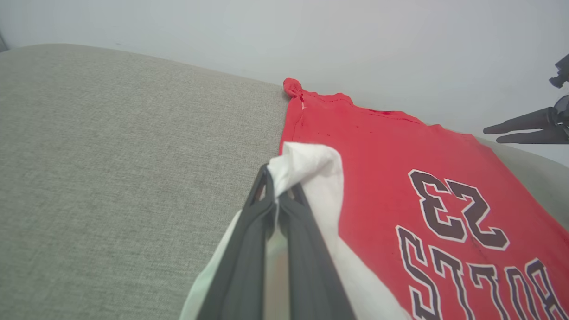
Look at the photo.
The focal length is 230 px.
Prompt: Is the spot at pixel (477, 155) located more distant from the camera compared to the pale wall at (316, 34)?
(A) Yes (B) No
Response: B

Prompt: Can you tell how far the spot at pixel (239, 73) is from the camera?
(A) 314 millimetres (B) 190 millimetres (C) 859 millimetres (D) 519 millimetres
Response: D

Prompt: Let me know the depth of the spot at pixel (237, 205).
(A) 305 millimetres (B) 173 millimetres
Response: B

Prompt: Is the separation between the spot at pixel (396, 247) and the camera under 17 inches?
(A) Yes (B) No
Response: A

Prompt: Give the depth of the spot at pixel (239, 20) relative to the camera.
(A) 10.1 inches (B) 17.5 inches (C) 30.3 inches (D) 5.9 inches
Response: B

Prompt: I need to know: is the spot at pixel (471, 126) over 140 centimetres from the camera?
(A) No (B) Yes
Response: A

